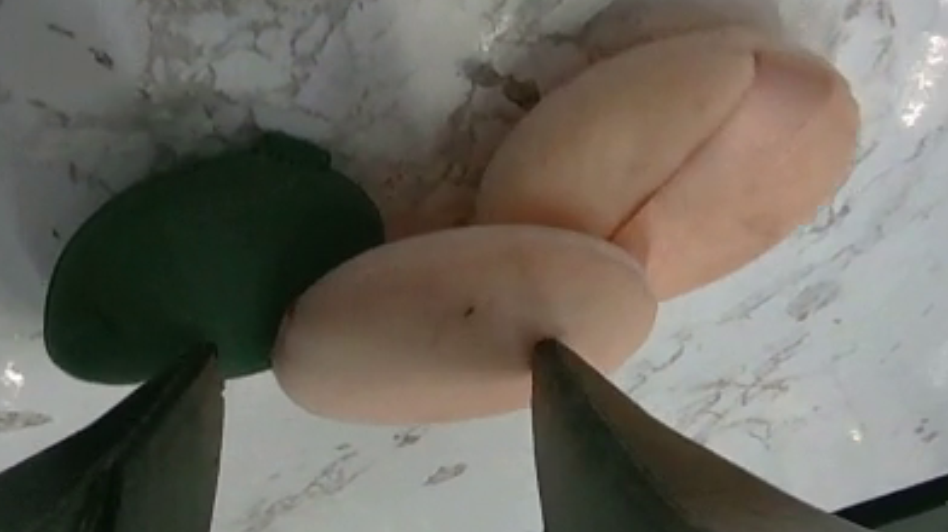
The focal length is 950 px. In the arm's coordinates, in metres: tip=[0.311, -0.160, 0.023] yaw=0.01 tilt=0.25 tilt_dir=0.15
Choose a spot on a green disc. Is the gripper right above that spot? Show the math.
Green disc: at (204, 255)
Where the gripper would land: (376, 366)
Error right in the image ≈ -0.023 m
Error up in the image ≈ 0.025 m
Image right, in the arm's axes = (cos(yaw), sin(yaw)) = (cos(0.01), sin(0.01)) = (1.000, 0.010)
Image up, in the arm's axes = (-sin(yaw), cos(yaw)) = (-0.010, 1.000)
Move = error right × image right + error up × image up = -0.023 × (1.000, 0.010) + 0.025 × (-0.010, 1.000) = (-0.023, 0.025) m
New position = tip + move = (0.311, -0.160) + (-0.023, 0.025) = (0.288, -0.135) m
Length of the move = √((-0.023)² + 0.025²) = 0.034 m
Lined up (within 0.02 m)? 0.034 ≥ 0.02, so no
